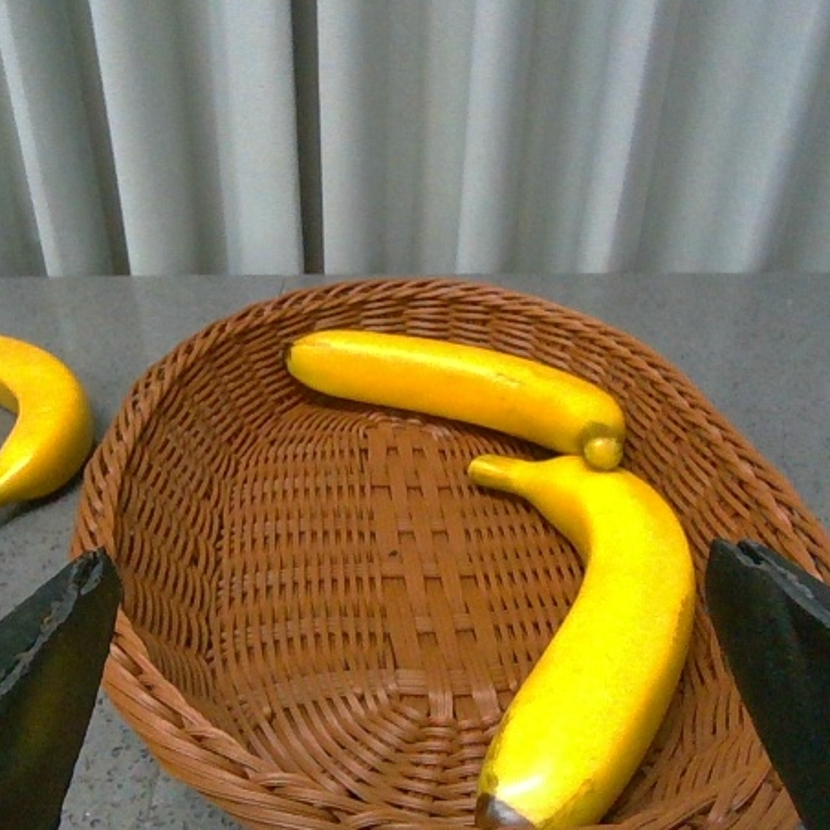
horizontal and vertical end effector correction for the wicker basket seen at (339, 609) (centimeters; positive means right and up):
(-0.5, -14.6)
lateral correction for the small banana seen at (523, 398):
right
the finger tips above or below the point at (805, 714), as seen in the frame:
above
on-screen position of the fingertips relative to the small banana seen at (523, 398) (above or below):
below
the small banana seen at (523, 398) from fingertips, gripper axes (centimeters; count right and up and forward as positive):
(8.4, -10.7, 23.0)
